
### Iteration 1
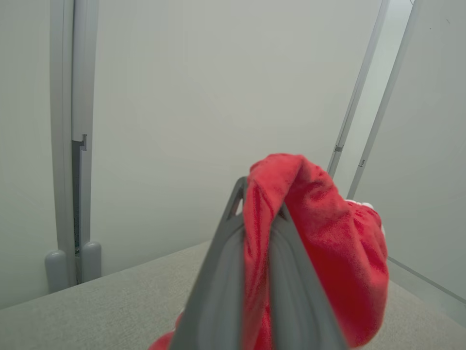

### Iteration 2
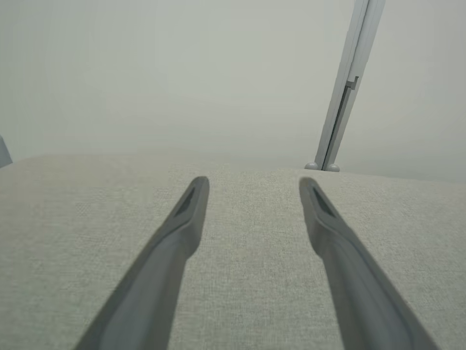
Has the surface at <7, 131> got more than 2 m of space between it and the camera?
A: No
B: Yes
A
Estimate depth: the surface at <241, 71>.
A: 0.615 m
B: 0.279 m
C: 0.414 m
A
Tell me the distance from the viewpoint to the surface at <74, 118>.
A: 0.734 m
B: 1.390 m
A
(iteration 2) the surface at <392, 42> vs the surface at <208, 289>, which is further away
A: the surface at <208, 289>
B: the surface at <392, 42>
B
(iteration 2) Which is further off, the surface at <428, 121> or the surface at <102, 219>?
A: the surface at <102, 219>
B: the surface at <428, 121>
B
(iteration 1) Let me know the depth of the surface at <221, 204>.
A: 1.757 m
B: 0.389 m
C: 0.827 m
C
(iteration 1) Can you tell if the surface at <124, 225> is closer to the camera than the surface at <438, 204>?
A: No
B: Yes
B
